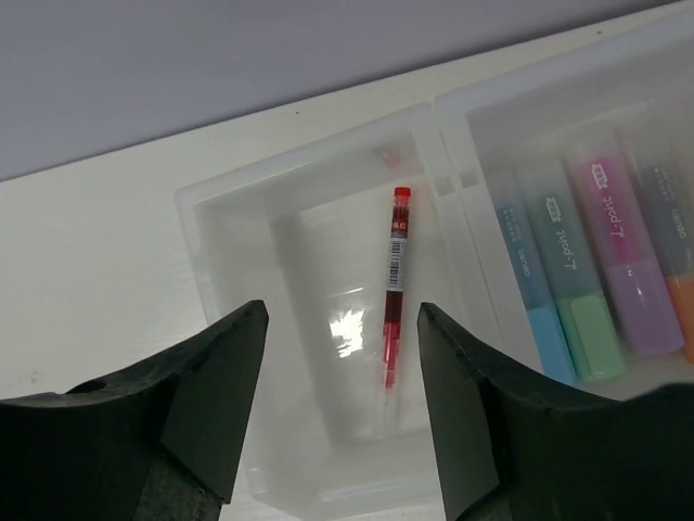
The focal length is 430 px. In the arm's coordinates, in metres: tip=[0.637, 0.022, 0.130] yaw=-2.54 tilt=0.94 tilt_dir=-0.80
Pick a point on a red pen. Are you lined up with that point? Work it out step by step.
Red pen: pixel (395, 284)
Where the gripper would land if lowered straight down: (385, 298)
Offset right in the image ≈ 0.006 m
Offset up in the image ≈ 0.008 m
Image right, in the arm's axes = (cos(yaw), sin(yaw)) = (cos(-2.54), sin(-2.54)) = (-0.824, -0.566)
Image up, in the arm's axes = (-sin(yaw), cos(yaw)) = (0.566, -0.824)
Move = offset right × image right + offset up × image up = 0.006 × (-0.824, -0.566) + 0.008 × (0.566, -0.824) = (0.000, -0.010) m
Goal = tip + move = (0.637, 0.022) + (0.000, -0.010) = (0.637, 0.012) m
Distance to move = √(0.000² + (-0.010)²) = 0.010 m
Lined up (within 0.02 m)? 0.010 < 0.02, so yes
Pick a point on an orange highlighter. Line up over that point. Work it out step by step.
Orange highlighter: pixel (678, 282)
Where the gripper would land if lowered straight down: (385, 298)
Offset right in the image ≈ 0.147 m
Offset up in the image ≈ 0.011 m
Image right, in the arm's axes = (cos(yaw), sin(yaw)) = (cos(-2.54), sin(-2.54)) = (-0.824, -0.566)
Image up, in the arm's axes = (-sin(yaw), cos(yaw)) = (0.566, -0.824)
Move = offset right × image right + offset up × image up = 0.147 × (-0.824, -0.566) + 0.011 × (0.566, -0.824) = (-0.115, -0.092) m
Goal = tip + move = (0.637, 0.022) + (-0.115, -0.092) = (0.522, -0.070) m
Distance to move = √((-0.115)² + (-0.092)²) = 0.147 m
Already lined up (within 0.02 m)? 0.147 ≥ 0.02, so no
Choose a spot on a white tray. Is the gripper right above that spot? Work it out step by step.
White tray: pixel (304, 152)
Where the gripper would land if lowered straight down: (385, 298)
Offset right in the image ≈ -0.023 m
Offset up in the image ≈ 0.064 m
Image right, in the arm's axes = (cos(yaw), sin(yaw)) = (cos(-2.54), sin(-2.54)) = (-0.824, -0.566)
Image up, in the arm's axes = (-sin(yaw), cos(yaw)) = (0.566, -0.824)
Move = offset right × image right + offset up × image up = -0.023 × (-0.824, -0.566) + 0.064 × (0.566, -0.824) = (0.055, -0.040) m
Goal = tip + move = (0.637, 0.022) + (0.055, -0.040) = (0.692, -0.018) m
Distance to move = √(0.055² + (-0.040)²) = 0.068 m
Lined up (within 0.02 m)? 0.068 ≥ 0.02, so no
